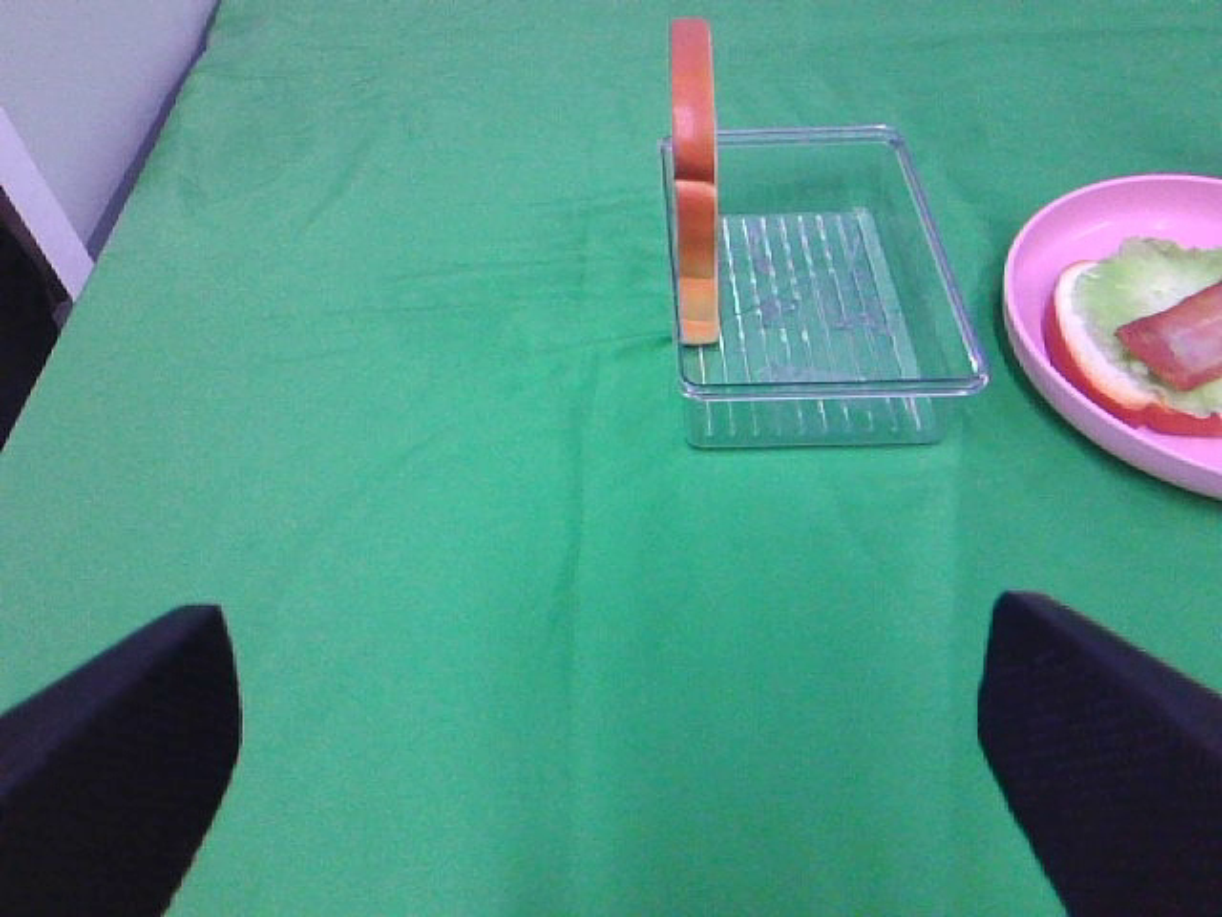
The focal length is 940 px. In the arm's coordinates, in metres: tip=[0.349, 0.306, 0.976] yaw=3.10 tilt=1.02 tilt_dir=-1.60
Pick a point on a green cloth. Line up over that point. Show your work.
Green cloth: at (575, 663)
Going straight down, the gripper lands: below the picture
Gap right in the picture ≈ -0.012 m
Gap up in the picture ≈ 0.104 m
Picture right, in the arm's axes = (cos(yaw), sin(yaw)) = (cos(3.10), sin(3.10)) = (-0.999, 0.042)
Picture up, in the arm's axes = (-sin(yaw), cos(yaw)) = (-0.042, -0.999)
Move = gap right * picture right + gap up * picture up = -0.012 * (-0.999, 0.042) + 0.104 * (-0.042, -0.999) = (0.008, -0.104) m
Goal = tip + move = (0.349, 0.306) + (0.008, -0.104) = (0.357, 0.202) m
Length of the move = sqrt(0.008^2 + (-0.104)^2) = 0.104 m
Lined up before the move (within 0.02 m)? 0.104 >= 0.02, so no
